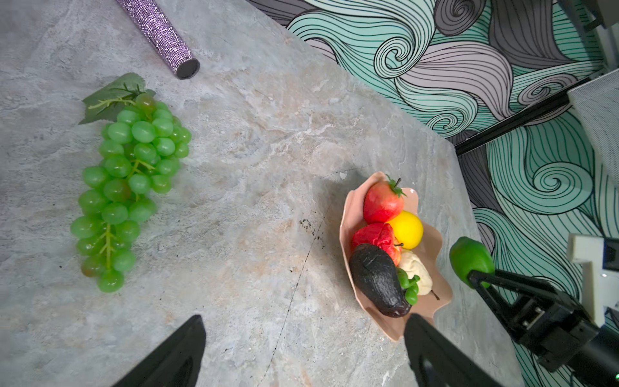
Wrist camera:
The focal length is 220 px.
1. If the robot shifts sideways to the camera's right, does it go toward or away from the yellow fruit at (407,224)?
toward
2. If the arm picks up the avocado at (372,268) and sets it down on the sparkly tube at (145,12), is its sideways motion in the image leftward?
yes
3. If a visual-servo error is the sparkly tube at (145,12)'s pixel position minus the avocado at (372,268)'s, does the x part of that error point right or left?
left
